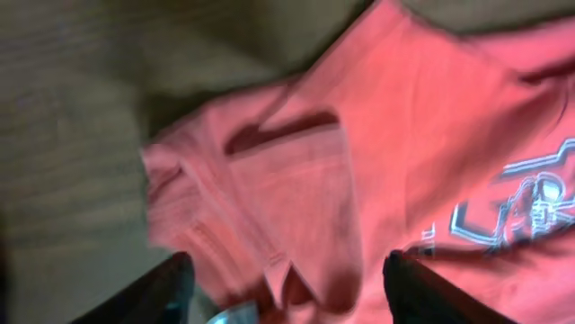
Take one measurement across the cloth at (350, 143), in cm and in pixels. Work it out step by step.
Actual span ≈ 21.1 cm
Endpoints: (212, 297), (448, 36)
Apparent span = √((448 - 212)² + (297 - 36)²) = 352 px
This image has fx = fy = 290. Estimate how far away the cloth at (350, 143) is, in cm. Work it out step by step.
Distance from the camera = focal length × actual span / apparent span = 290 × 21.1 / 352 = 17.4 cm
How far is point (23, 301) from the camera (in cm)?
17.4
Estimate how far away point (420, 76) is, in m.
0.166
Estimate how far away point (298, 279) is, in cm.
18.5
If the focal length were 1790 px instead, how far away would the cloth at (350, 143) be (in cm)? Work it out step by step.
Distance from the camera = focal length × actual span / apparent span = 1790 × 21.1 / 352 = 107.3 cm
